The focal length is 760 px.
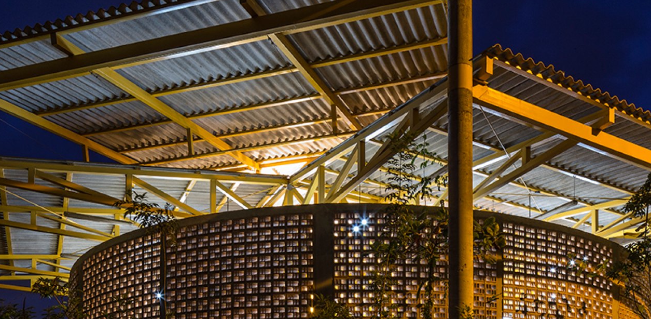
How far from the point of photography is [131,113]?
48.6 ft

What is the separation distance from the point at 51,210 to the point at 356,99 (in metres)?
8.06

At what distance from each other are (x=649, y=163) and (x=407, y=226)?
6.04 meters

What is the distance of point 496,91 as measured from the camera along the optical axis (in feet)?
35.0

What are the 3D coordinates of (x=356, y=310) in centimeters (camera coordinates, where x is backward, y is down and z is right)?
(-1004, 200, 42)

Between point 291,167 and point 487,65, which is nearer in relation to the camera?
point 487,65

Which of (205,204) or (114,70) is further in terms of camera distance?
(205,204)

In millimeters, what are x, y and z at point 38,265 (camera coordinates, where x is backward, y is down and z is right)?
(-25345, 3435, -9281)

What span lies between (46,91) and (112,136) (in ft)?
8.13

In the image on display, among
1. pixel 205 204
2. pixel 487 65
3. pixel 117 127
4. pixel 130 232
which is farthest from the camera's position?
pixel 205 204

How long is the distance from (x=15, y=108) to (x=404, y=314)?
8.56 metres

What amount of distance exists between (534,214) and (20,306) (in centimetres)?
1406

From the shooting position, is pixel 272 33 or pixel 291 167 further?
pixel 291 167

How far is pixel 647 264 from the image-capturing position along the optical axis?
8943 millimetres

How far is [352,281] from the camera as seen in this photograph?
1021cm

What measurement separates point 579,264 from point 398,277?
2825 mm

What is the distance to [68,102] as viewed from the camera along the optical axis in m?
14.3

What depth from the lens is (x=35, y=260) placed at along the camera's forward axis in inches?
906

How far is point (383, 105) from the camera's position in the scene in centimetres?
1412

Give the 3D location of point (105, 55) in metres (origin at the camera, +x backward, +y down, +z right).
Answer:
(-11.80, -1.55, -3.29)

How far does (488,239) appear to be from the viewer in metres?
8.40

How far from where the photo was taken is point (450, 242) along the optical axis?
27.6 ft

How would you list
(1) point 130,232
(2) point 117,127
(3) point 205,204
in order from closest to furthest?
(1) point 130,232 < (2) point 117,127 < (3) point 205,204
